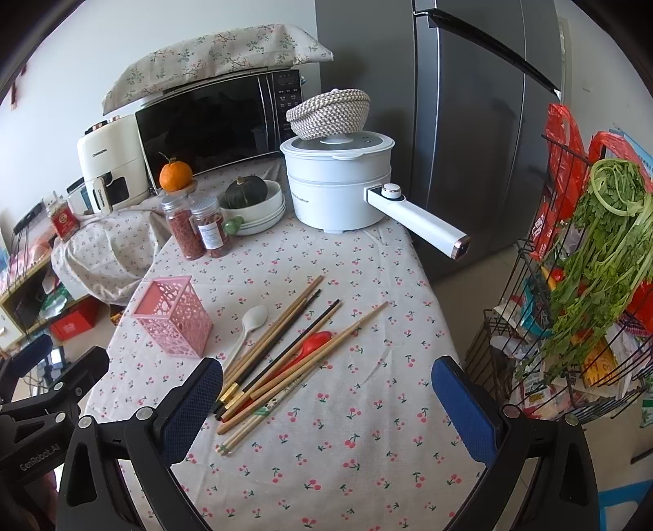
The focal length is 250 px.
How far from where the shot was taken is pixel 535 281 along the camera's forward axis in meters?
0.267

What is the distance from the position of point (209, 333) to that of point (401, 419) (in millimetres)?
300

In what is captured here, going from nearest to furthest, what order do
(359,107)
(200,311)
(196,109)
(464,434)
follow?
(464,434)
(200,311)
(359,107)
(196,109)

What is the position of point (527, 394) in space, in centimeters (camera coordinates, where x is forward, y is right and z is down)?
(25.2, 28.7, 15.4)

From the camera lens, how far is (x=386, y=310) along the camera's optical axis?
372mm

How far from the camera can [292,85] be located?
0.499 meters

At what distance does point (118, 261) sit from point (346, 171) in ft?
2.315

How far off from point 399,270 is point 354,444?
29.8 cm

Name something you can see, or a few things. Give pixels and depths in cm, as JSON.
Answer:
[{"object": "white pot", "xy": [338, 184], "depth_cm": 42.6}, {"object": "fridge", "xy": [469, 122], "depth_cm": 42.7}, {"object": "red spoon", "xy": [312, 343], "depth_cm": 32.9}]

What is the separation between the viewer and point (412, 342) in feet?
1.070

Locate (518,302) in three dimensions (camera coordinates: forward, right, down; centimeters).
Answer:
(39.3, 37.4, 3.1)

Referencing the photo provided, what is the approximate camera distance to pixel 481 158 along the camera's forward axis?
51.4 centimetres

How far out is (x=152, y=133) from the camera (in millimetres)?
427

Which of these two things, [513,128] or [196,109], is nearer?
[196,109]

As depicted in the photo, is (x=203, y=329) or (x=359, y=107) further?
(x=359, y=107)

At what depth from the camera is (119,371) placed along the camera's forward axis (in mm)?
297

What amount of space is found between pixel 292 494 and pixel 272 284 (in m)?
0.324

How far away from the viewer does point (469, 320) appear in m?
0.699
